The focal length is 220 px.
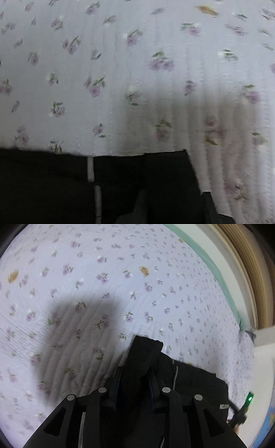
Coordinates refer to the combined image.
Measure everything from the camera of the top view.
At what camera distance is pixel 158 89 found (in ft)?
0.520

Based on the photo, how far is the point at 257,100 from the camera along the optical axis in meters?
0.148

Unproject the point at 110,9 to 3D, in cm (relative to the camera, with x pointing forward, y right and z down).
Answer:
(19.1, -2.8, -9.6)

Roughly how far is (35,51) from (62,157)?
101 millimetres

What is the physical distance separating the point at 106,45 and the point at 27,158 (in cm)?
10.7

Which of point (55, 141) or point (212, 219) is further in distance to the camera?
point (55, 141)

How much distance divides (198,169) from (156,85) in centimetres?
6.6

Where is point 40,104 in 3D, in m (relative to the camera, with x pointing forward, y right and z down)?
(0.162, -0.077, -0.007)

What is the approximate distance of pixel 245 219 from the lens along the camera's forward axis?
0.122m

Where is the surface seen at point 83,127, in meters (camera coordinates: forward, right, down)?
(0.153, -0.038, 0.010)

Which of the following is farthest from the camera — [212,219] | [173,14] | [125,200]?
[173,14]

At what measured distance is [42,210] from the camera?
0.431ft

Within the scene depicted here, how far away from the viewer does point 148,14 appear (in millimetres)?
186

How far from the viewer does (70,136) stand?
0.496ft

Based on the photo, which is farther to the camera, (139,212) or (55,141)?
(55,141)

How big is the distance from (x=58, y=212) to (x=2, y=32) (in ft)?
0.623

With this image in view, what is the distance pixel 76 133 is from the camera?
0.152 meters

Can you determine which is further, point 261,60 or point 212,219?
point 261,60

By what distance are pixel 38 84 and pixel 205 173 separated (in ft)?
0.478

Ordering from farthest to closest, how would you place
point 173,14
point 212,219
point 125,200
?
point 173,14
point 125,200
point 212,219

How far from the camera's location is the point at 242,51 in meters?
0.165

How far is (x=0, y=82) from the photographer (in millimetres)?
172

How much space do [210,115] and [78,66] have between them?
4.26 inches
